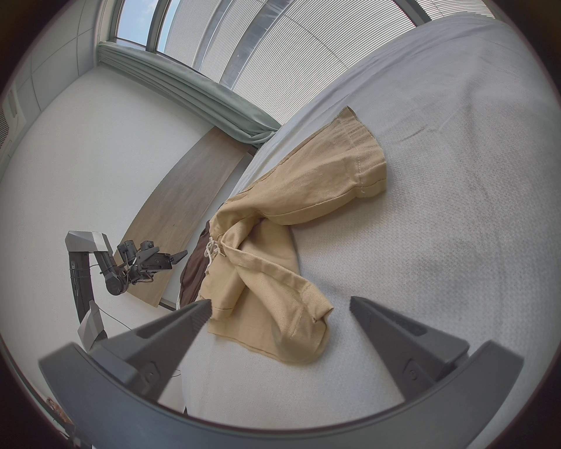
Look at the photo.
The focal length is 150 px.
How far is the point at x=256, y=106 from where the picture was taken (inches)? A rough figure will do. 41 in.
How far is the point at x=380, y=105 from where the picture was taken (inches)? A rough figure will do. 6 in.
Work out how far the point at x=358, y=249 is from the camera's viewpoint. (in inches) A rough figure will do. 4 in.
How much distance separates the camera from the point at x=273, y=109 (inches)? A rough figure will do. 41 in.
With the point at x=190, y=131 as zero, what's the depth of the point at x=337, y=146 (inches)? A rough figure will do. -35 in.
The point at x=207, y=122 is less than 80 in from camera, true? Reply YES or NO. YES.
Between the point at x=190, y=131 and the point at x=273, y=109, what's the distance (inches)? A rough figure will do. 29 in.
